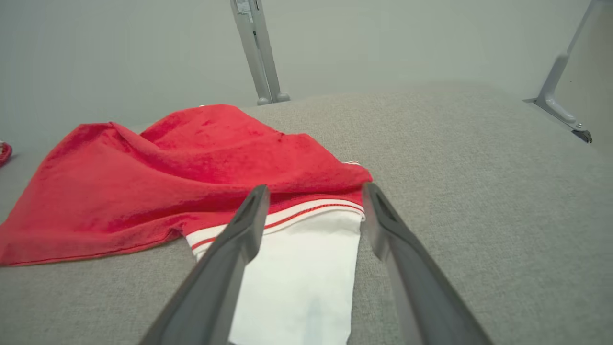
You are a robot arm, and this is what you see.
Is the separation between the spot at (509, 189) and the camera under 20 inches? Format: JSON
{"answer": true}
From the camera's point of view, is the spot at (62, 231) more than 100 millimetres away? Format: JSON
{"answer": true}
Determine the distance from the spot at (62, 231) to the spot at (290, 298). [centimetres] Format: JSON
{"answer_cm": 24.0}
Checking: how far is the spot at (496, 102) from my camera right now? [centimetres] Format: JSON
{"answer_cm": 34.1}
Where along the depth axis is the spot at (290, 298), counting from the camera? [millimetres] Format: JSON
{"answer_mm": 171}
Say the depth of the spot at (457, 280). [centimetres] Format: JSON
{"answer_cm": 17.0}
